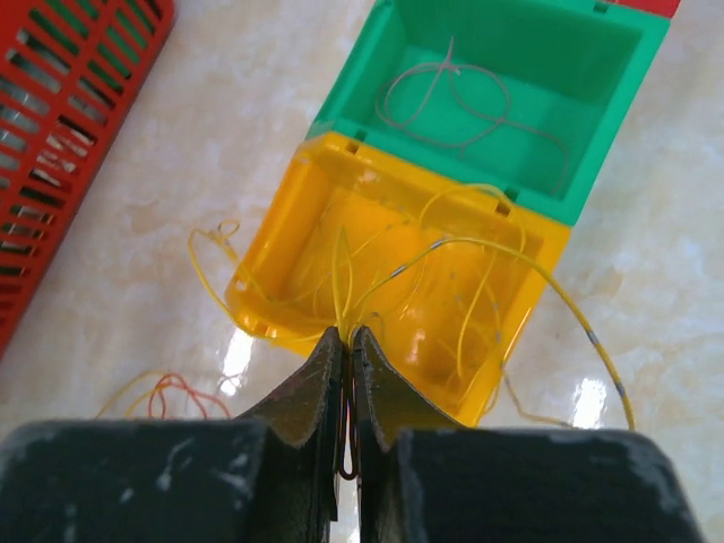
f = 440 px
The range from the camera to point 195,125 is 37 centimeters.
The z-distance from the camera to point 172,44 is 38 centimeters.
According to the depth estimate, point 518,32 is 27 centimeters from the camera.
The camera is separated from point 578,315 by 29 centimeters.
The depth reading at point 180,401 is 33 centimeters.
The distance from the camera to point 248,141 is 35 centimeters.
